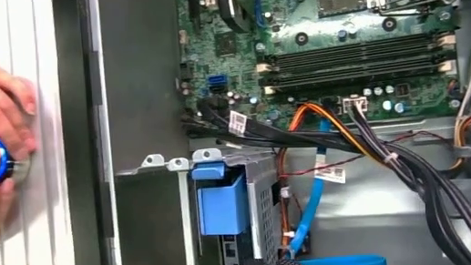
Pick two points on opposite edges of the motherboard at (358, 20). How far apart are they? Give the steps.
Physical size ≈ 25.3 cm
Endpoints: (179, 20), (457, 20)
Size in pixels = 457 - 179 = 278 px
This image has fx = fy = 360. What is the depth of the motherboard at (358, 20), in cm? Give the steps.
Distance from the camera = focal length * physical size / size in pixels = 360 * 25.3 / 278 = 32.8 cm
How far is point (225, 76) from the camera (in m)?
0.342
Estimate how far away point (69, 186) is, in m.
0.207
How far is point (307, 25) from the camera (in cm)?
32.7
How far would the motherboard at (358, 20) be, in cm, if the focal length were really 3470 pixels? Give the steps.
Distance from the camera = focal length * physical size / size in pixels = 3470 * 25.3 / 278 = 315.8 cm
